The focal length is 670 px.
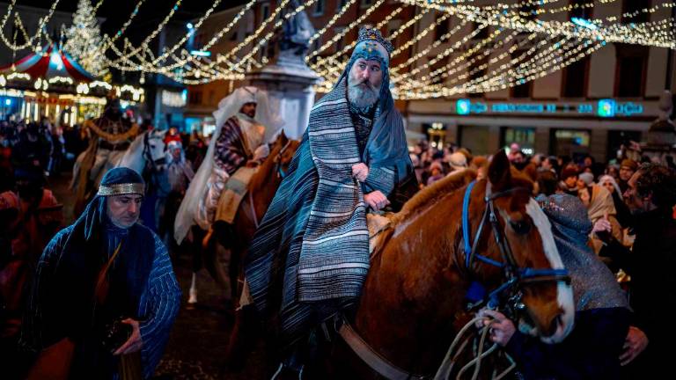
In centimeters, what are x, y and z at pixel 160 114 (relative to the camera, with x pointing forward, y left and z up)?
(6069, 1608, 682)

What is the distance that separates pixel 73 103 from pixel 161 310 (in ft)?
91.1

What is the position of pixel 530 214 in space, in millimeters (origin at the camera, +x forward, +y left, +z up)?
(2816, -809, -102)

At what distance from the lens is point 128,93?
27.1 meters

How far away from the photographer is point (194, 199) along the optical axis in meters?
8.49

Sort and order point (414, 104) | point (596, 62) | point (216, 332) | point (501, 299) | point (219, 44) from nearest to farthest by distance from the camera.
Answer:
1. point (501, 299)
2. point (216, 332)
3. point (596, 62)
4. point (414, 104)
5. point (219, 44)

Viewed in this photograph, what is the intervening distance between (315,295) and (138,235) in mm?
993

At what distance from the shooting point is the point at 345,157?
4.00 metres

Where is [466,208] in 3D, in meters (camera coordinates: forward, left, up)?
(3.09, -0.59, -0.09)

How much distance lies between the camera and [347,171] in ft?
13.1

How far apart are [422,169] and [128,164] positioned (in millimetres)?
6053

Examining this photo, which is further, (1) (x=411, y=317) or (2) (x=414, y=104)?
(2) (x=414, y=104)

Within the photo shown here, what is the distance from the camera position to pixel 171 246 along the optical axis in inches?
445

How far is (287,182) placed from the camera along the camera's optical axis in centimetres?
439

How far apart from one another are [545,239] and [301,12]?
11.8 meters

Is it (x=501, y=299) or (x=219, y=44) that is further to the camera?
(x=219, y=44)

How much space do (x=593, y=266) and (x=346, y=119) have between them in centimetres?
168

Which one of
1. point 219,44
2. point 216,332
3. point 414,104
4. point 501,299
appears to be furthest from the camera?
point 219,44

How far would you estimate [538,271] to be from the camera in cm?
272

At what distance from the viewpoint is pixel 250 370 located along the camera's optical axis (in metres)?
6.17

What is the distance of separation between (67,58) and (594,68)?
2311 cm

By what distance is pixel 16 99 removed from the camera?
94.4 ft

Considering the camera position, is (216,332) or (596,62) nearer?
(216,332)
